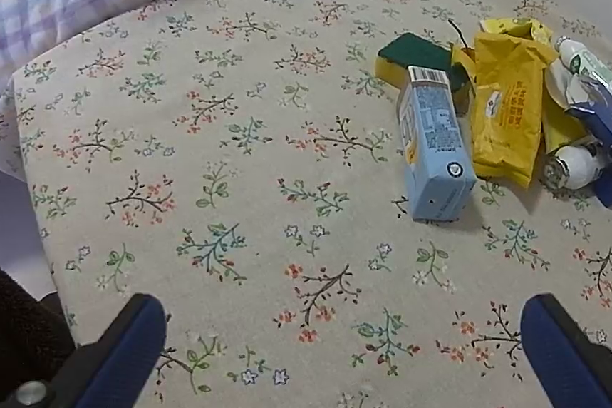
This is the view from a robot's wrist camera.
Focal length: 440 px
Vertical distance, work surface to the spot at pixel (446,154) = 0.051 m.
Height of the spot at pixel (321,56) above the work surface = 0.000 m.
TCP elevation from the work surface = 0.128 m.
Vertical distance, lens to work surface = 0.249 m.
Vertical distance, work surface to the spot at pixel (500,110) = 0.042 m.
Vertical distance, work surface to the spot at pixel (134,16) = 0.021 m.
